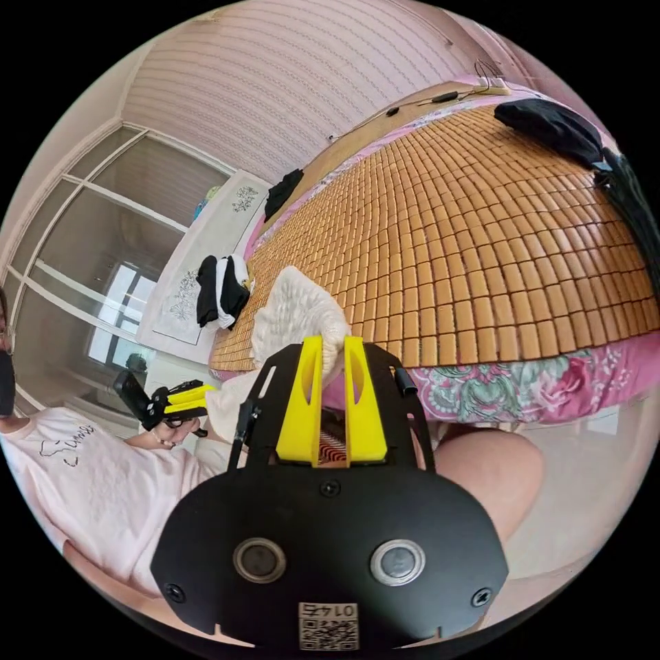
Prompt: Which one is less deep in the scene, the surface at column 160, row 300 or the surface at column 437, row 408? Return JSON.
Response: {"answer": "surface at column 437, row 408"}

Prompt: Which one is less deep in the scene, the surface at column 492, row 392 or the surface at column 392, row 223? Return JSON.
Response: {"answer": "surface at column 492, row 392"}

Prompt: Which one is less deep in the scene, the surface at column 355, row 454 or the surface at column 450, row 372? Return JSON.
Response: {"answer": "surface at column 355, row 454"}

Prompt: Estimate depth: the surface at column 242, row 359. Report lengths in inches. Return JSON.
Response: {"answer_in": 30.2}

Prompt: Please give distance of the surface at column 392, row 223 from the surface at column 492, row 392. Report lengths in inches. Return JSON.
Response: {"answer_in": 15.8}

